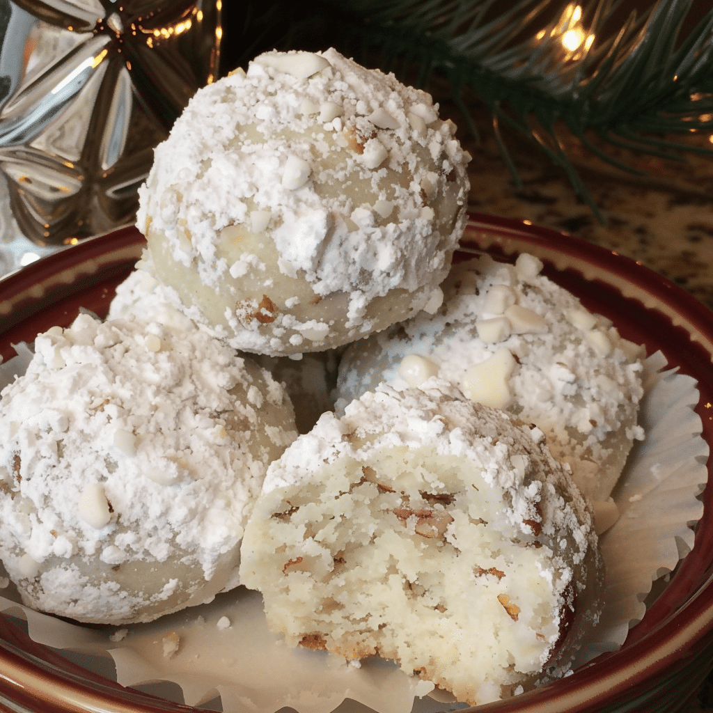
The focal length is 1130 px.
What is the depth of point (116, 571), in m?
0.12
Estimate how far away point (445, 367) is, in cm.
13.0
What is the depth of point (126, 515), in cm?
11.6
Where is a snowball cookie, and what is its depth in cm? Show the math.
Location: (425, 543)
Endpoints: (260, 495), (597, 592)
Span in the image = sqrt((597 - 260)^2 + (592 - 495)^2) = 351 px
Physical span: about 3.6 cm
Distance from the camera = focal length * physical span / span in the image = 1130 * 3.6 / 351 = 11.6 cm
